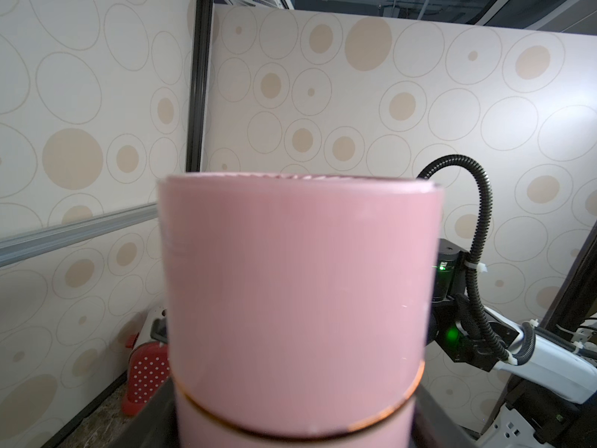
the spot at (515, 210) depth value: 0.604 m
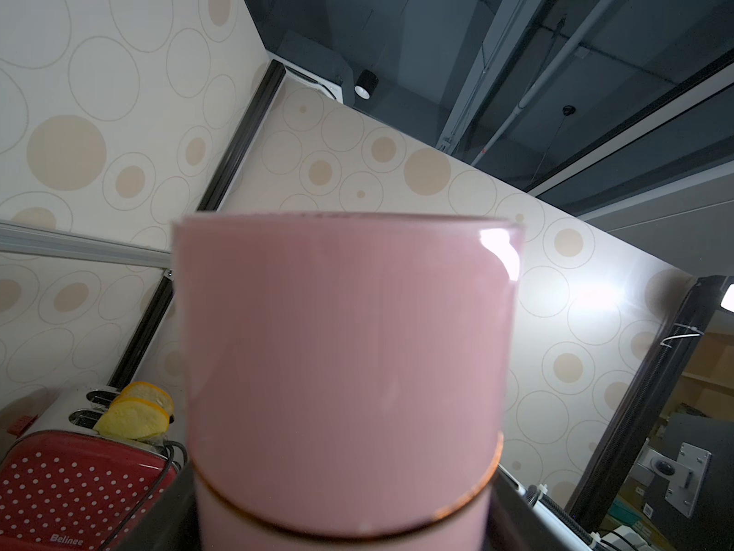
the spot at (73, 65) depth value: 0.361 m
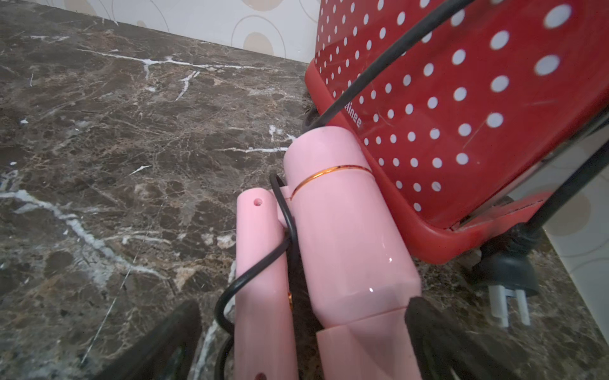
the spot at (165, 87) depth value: 0.273 m
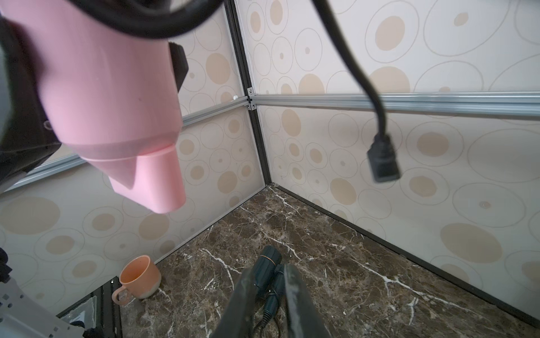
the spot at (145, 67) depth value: 0.093 m
